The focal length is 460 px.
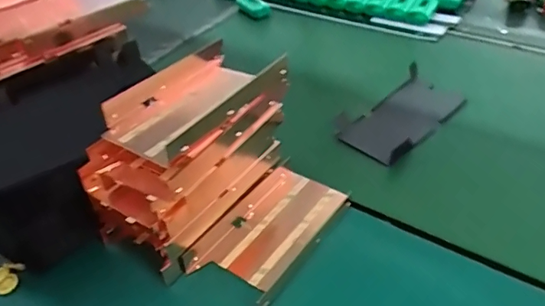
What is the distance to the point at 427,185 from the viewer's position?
0.550 meters

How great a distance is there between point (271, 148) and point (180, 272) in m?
0.152

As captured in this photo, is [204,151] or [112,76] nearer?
[204,151]

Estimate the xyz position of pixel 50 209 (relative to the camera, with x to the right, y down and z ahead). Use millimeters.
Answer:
(-191, 49, 399)

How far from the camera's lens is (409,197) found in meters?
0.536

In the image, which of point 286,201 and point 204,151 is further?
point 286,201

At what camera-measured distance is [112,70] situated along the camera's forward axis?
49.8 centimetres

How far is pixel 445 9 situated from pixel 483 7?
7.0 centimetres

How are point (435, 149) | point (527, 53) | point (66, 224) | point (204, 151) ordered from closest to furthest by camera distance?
point (204, 151) < point (66, 224) < point (435, 149) < point (527, 53)

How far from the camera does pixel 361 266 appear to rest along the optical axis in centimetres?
42.1

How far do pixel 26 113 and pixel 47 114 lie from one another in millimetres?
26

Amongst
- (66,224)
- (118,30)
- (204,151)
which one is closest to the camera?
(204,151)

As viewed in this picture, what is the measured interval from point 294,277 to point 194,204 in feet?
0.354

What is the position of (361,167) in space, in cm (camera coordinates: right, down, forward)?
(10.2, 1.7, 53.2)

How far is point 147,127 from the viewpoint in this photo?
0.389 metres

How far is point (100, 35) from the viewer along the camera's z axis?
481 millimetres

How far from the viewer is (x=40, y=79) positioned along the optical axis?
0.445 m

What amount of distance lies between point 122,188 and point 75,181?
39 millimetres

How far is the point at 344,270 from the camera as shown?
41.7cm

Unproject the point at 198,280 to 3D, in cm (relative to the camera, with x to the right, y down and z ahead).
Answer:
(-6.7, 11.5, 41.9)

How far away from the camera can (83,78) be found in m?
0.469

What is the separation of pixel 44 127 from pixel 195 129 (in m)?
0.233

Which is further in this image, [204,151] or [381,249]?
[381,249]
